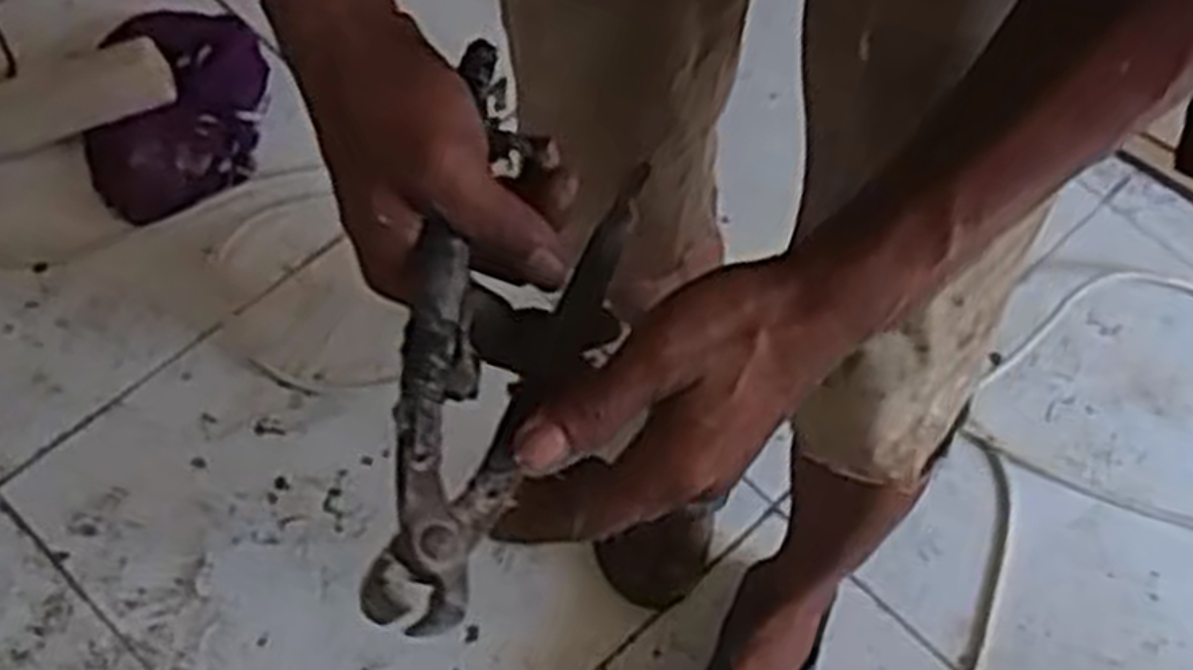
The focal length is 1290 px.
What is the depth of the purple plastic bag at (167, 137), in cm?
130.7
